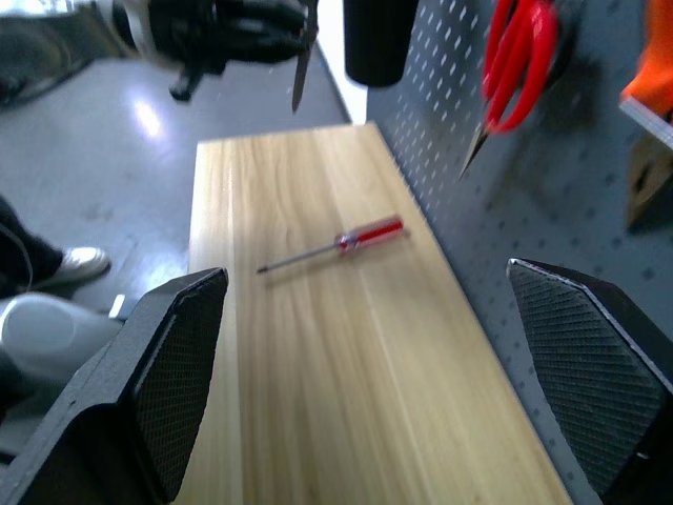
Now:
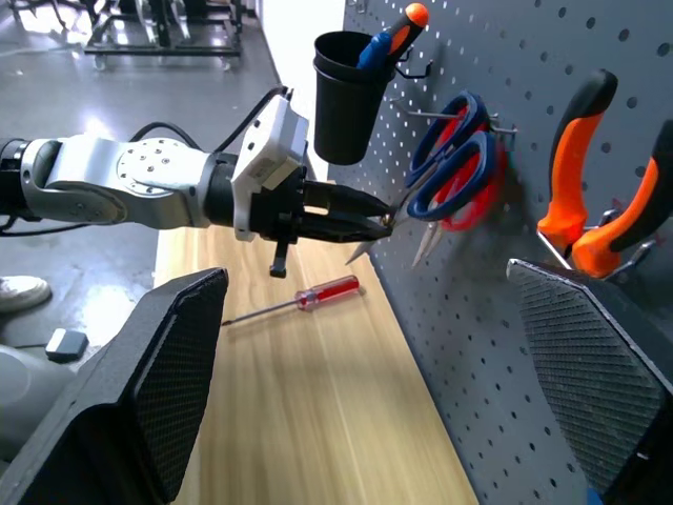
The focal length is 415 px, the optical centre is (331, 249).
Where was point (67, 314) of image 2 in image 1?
[125, 282]
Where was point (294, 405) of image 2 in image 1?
[337, 350]
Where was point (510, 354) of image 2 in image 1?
hidden
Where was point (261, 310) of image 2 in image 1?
[299, 256]
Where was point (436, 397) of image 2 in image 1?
[493, 339]
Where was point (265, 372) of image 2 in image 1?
[305, 317]
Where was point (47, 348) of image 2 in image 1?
[110, 315]
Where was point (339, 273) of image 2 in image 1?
[379, 211]
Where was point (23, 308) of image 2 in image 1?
[86, 278]
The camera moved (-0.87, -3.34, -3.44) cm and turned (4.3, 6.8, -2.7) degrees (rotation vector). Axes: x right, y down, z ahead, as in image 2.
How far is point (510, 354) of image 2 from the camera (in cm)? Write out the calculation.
In image 1: hidden, so can't triangulate
Depth by eye ≈ 30.6 cm
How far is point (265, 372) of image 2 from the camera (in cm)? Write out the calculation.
In image 1: (305, 317)
Lens distortion: small
Corrected for the turn = (305, 317) rotated by (-4.3, -6.8, 2.7) degrees = (250, 348)
Disparity in y = 348 − 372 = -24 px
Pixels from centre = 348 − 249 = 99 px
Depth = (focal length × move down − pixels from centre × move ahead) ÷ disparity = (415 × (-3.34) − 99 × (-3.44)) ÷ (-24) = (-1386.1 − (-340.56)) ÷ (-24) = -1045.54 ÷ (-24) = 43.6 cm
